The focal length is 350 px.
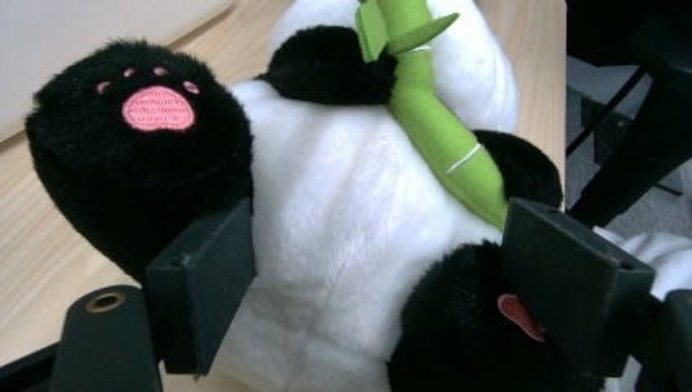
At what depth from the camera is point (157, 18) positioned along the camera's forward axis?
9.30 inches

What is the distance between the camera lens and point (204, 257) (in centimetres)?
6.5

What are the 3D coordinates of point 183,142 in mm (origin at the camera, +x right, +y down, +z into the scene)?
(-36, -12, 80)

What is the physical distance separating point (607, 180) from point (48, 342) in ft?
1.86

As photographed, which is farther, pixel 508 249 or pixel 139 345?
pixel 508 249

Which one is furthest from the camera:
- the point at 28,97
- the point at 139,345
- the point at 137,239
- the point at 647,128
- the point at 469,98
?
the point at 647,128

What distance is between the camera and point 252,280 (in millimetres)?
91

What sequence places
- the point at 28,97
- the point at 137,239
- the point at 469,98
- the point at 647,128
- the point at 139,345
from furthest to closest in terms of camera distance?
the point at 647,128 → the point at 28,97 → the point at 469,98 → the point at 137,239 → the point at 139,345

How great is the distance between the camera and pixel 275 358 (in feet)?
0.31

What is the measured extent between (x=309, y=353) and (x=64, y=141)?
0.07 m

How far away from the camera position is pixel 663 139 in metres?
0.37

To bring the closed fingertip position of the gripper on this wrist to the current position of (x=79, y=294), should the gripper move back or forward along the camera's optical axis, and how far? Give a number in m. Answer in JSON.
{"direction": "forward", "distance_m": 0.058}

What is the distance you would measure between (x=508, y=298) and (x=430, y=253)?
2.1 centimetres

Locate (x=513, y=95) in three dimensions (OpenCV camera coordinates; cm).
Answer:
(7.9, -4.7, 16.4)

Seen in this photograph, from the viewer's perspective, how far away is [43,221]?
0.612 ft

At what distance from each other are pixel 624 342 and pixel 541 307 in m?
0.02

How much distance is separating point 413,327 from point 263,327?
0.04 m

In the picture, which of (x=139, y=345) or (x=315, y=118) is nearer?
(x=139, y=345)

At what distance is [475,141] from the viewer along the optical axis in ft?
0.33

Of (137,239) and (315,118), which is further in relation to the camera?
(315,118)

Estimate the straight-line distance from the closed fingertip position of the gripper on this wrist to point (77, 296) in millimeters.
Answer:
158

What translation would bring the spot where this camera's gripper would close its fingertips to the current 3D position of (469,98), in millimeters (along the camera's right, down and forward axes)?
(41, -47, 33)

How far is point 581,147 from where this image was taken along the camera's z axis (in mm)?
1242

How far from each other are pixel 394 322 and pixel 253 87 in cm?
8.5

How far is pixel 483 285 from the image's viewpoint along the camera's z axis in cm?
8.6

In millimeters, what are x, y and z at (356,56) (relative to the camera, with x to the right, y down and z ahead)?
(4, -43, 109)

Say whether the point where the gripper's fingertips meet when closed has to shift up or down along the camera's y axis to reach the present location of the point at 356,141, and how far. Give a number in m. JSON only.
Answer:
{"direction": "up", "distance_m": 0.023}
